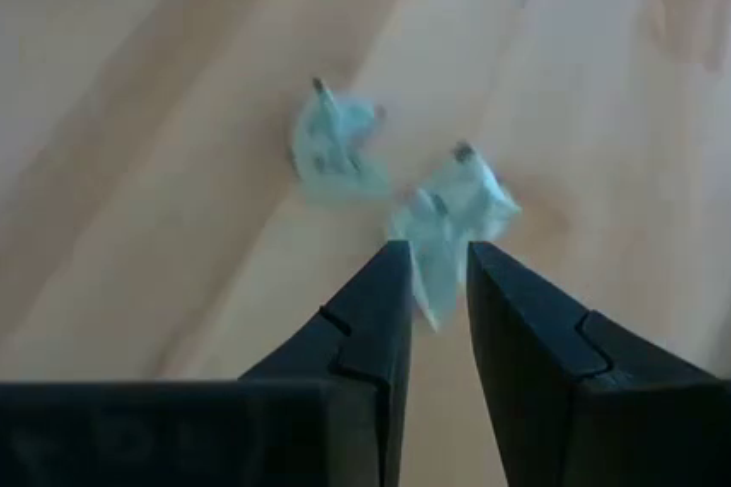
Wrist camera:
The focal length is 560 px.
Distance the end effector must still advance to draw even with the crumpled packet at pixel 451,205? Give it in centimetres.
6.8 cm
